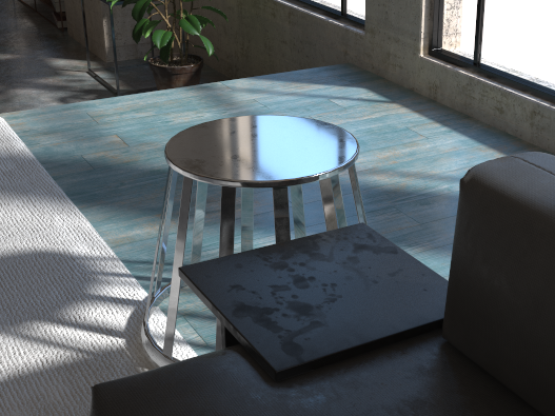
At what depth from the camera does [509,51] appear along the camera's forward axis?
367cm

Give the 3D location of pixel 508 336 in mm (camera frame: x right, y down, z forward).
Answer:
(345, 192, 1374)

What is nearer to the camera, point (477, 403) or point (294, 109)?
point (477, 403)

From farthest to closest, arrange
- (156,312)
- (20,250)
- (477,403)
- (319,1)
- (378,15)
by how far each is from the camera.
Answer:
(319,1) > (378,15) > (20,250) > (156,312) > (477,403)

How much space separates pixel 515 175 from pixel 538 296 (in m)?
0.22

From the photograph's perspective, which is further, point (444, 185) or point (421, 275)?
point (444, 185)

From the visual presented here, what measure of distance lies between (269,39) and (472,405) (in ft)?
13.9

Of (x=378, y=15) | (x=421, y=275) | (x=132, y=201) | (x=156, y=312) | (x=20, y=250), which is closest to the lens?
(x=421, y=275)

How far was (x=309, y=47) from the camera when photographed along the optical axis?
16.5 ft

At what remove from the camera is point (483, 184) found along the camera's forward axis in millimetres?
1438

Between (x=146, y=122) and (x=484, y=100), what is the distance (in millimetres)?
1378

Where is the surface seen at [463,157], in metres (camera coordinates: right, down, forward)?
(0.69, -0.19, 3.43)

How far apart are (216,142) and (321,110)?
1.82 m

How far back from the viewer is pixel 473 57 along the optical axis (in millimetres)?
3886

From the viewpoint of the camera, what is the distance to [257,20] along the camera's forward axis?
553 cm

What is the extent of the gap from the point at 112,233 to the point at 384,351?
1.49m

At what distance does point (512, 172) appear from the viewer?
144cm

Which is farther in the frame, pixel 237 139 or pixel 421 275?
pixel 237 139

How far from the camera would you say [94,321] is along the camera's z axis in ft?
7.86

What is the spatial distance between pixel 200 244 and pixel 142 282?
204mm

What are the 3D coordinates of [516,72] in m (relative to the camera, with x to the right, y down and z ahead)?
(0.95, -0.54, 3.66)

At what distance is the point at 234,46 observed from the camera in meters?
5.90

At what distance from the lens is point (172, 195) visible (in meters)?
2.31
